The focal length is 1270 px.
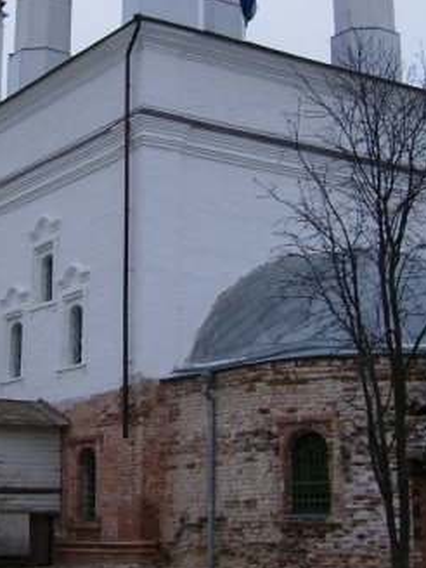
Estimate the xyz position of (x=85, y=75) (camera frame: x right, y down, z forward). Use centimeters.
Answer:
(-208, -341, 2059)

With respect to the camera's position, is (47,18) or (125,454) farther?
(47,18)

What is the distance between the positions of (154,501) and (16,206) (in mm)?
6695

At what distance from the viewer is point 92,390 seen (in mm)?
19473

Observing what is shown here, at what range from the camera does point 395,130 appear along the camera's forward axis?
1438 centimetres

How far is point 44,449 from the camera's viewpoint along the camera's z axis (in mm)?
20050

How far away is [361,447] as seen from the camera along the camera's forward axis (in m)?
15.7

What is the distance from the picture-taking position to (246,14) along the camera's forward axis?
28.9 metres

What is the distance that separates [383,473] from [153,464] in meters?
6.39

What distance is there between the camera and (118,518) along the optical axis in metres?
18.3

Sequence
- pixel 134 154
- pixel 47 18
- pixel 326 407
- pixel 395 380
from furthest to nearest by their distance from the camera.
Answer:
pixel 47 18, pixel 134 154, pixel 326 407, pixel 395 380

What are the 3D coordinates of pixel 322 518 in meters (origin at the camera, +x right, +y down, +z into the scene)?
(1.32, 2.83, 15.82)

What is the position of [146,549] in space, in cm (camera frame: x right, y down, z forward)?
(-93, 365, 1789)

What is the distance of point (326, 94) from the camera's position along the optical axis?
70.8 feet

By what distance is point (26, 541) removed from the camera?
19.5 m

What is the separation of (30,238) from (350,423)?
8.02 m

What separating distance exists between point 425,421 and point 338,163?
6.73 m

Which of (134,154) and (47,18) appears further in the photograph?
(47,18)

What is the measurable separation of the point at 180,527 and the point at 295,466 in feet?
7.23

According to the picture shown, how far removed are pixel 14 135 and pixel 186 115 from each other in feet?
14.6

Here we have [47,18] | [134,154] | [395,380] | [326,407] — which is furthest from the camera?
[47,18]

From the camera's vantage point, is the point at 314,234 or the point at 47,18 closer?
the point at 314,234

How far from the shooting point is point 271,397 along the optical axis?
1645 centimetres
